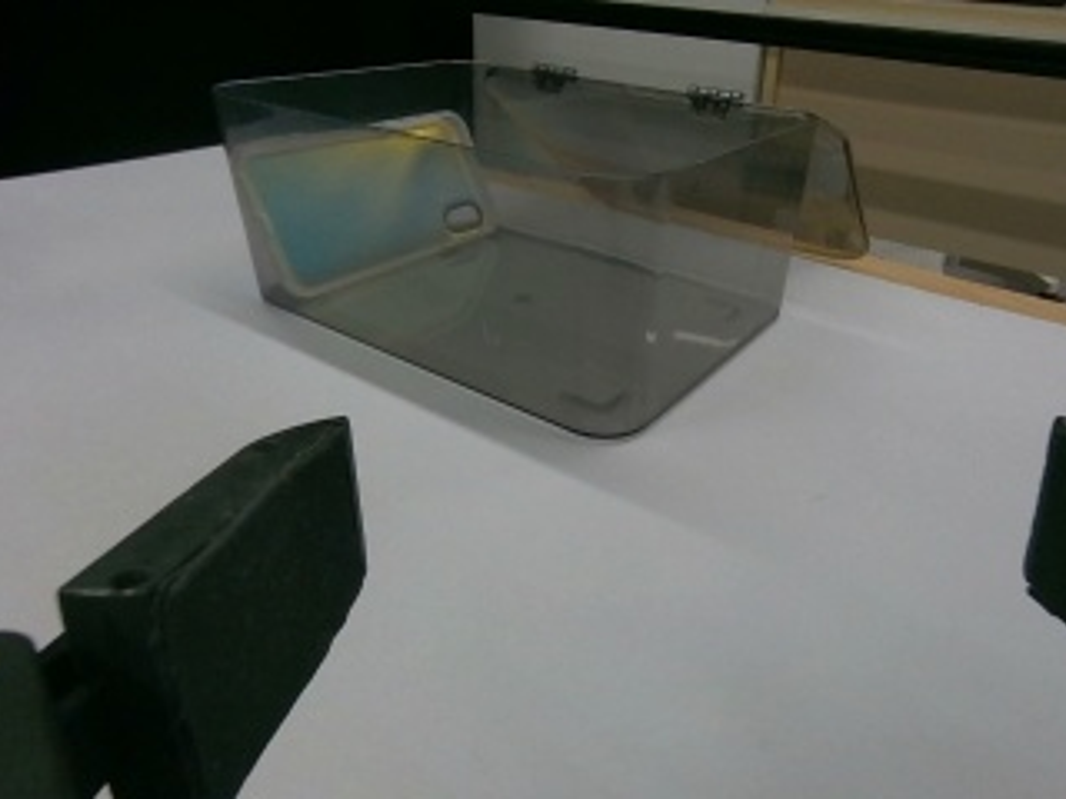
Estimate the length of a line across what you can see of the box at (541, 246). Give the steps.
Real span ≈ 24.9 cm
Edge pixels: (242, 203), (779, 281)
Apparent span = √((779 − 242)² + (281 − 203)²) = 543 px
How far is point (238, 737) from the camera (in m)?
0.067
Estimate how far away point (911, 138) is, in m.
1.344
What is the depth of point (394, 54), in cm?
149.5
